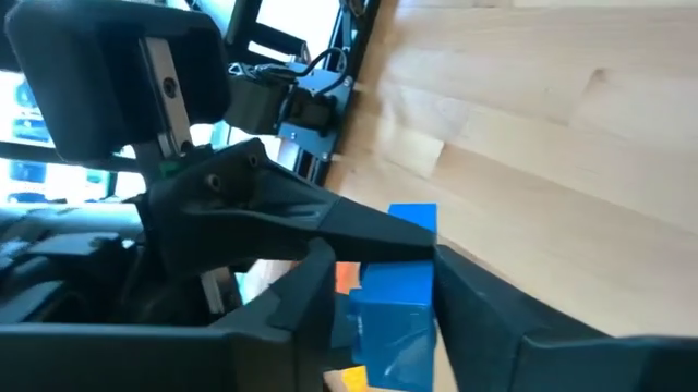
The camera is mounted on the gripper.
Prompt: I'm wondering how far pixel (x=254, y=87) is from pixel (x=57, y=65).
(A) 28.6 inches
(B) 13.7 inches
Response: (B) 13.7 inches

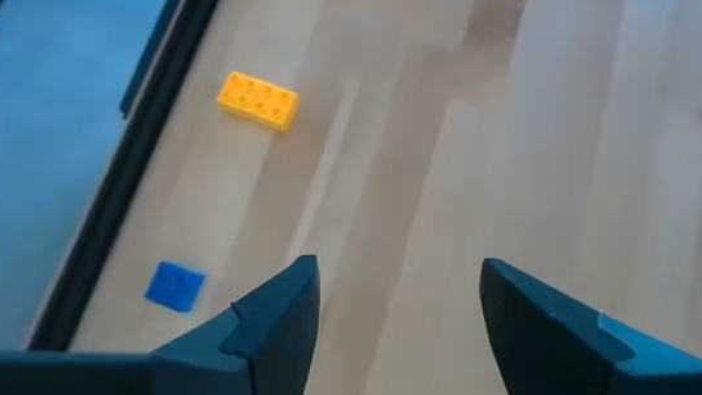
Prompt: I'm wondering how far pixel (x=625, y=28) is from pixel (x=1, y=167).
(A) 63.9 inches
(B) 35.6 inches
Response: (A) 63.9 inches

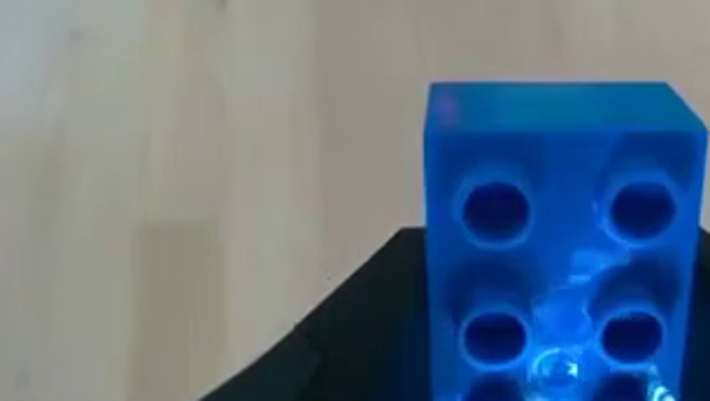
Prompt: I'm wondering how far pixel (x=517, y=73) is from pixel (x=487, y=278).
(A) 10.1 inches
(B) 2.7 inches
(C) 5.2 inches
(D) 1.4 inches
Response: (A) 10.1 inches

